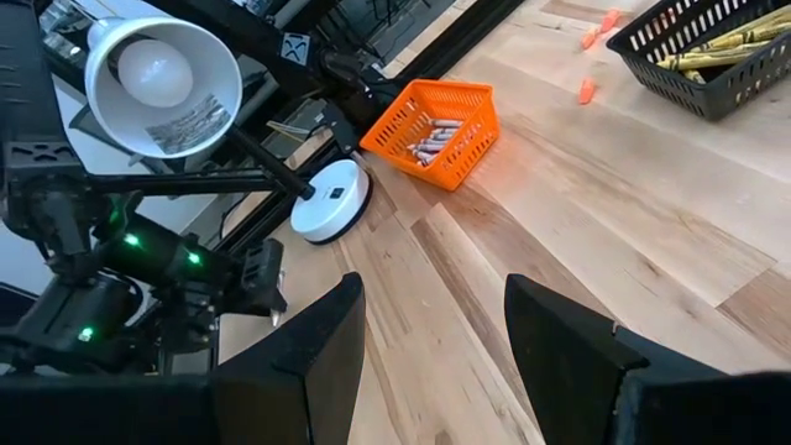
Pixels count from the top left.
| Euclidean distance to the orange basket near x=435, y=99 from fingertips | 43 cm |
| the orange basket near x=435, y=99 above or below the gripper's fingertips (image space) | above |
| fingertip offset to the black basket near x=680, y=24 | 23 cm to the right, 10 cm up, 28 cm forward |
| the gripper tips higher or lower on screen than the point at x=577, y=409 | higher |
